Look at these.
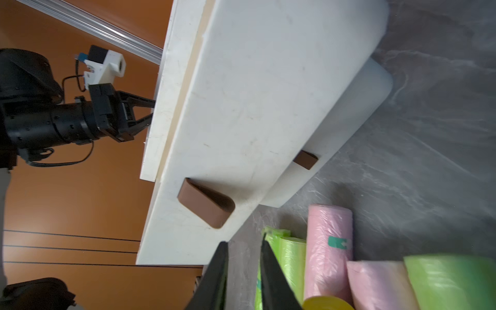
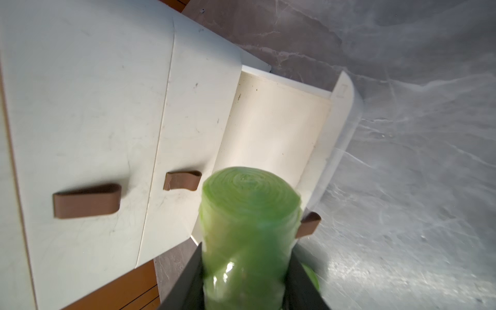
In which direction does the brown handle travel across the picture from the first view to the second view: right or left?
left
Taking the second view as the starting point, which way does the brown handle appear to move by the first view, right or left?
right
